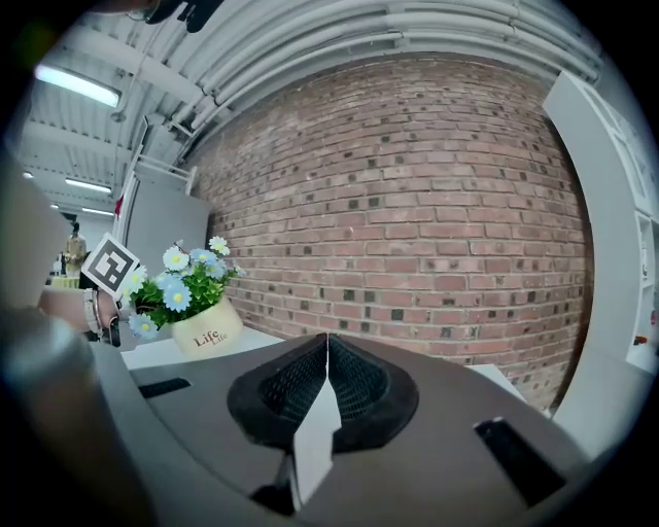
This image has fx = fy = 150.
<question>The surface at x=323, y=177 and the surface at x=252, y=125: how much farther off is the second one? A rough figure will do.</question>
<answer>by 10 inches</answer>
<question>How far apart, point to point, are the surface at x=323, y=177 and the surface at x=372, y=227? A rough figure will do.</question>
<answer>Around 13 inches, point to point.</answer>
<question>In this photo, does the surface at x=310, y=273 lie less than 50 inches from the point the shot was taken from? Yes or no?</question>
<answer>yes</answer>
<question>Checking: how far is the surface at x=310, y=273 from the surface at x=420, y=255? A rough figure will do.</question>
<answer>Straight line: 17 inches.</answer>
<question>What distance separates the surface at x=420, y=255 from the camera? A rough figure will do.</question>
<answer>The depth is 19 inches.</answer>
